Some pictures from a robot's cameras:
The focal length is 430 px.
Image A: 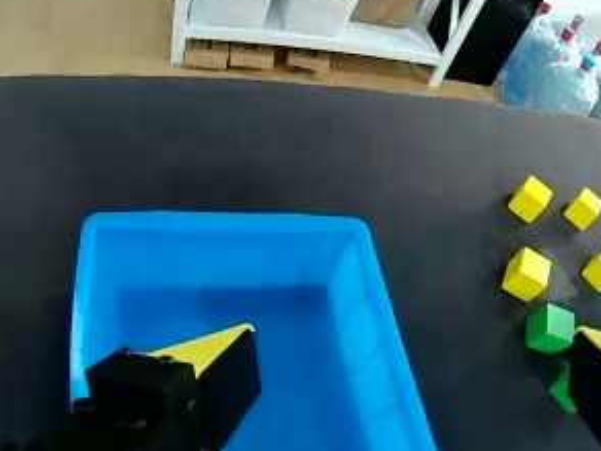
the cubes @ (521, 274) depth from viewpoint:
318 millimetres.
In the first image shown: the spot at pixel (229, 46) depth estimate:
1542 millimetres.
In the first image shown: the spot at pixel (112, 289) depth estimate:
259 millimetres.
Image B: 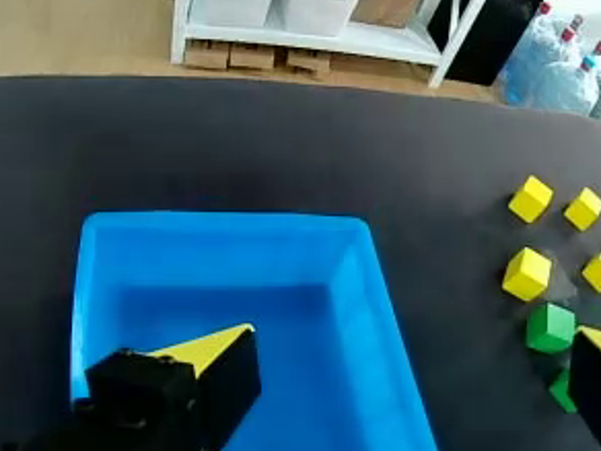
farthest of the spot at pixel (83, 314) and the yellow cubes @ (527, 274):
The yellow cubes @ (527, 274).
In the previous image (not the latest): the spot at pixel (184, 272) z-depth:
273 millimetres.
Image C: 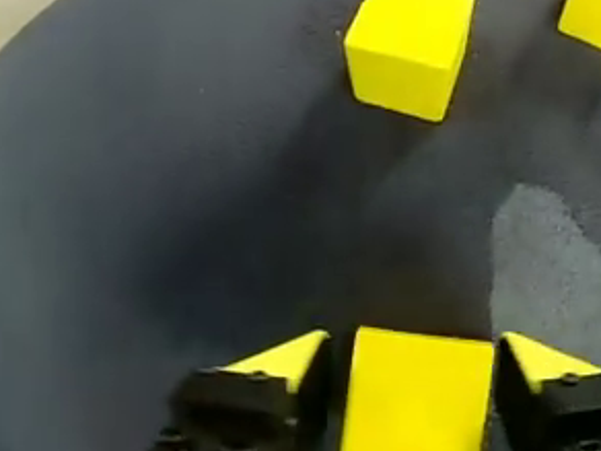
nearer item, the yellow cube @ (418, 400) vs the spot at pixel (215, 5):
The yellow cube @ (418, 400).
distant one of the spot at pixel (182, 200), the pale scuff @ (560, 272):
The spot at pixel (182, 200).
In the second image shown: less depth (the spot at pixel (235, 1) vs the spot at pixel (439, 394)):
The spot at pixel (439, 394).
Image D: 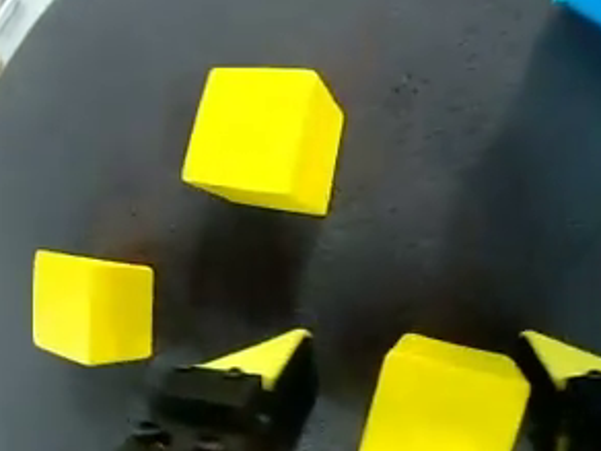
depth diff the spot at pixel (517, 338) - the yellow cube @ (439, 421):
22 millimetres.
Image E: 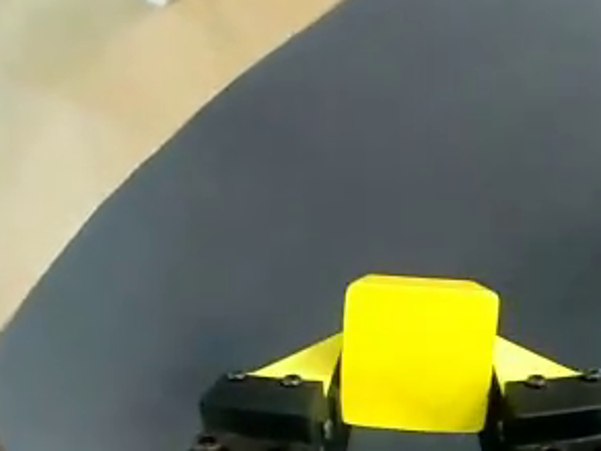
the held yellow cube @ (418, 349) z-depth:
88 millimetres.
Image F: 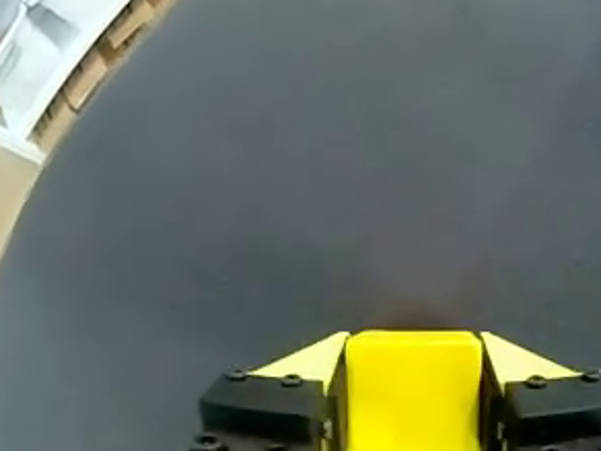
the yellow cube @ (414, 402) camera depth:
93 millimetres.
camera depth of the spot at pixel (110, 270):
160 millimetres.
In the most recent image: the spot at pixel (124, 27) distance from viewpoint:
1165 millimetres.
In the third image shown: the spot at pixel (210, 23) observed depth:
157 millimetres.
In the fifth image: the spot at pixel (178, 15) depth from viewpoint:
1233 millimetres.
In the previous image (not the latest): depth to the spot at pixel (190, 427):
243 millimetres.
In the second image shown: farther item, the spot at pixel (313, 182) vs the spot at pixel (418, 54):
The spot at pixel (418, 54).
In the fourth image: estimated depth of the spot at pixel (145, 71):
154 millimetres.
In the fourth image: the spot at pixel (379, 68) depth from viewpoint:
122 millimetres.
